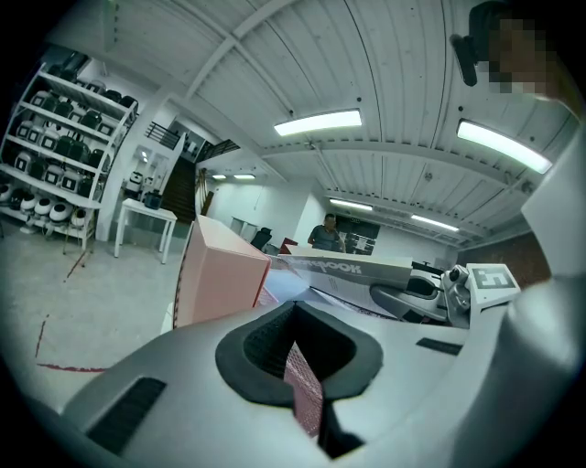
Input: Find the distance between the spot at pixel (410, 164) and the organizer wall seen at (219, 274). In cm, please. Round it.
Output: 285 cm.
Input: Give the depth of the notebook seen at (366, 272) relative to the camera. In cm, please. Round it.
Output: 17 cm.
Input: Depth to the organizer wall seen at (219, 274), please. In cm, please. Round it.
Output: 10 cm.
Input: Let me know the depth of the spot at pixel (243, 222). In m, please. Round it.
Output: 4.30 m.
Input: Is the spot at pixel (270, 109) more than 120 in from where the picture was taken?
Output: Nope.
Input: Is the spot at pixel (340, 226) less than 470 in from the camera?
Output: Yep.
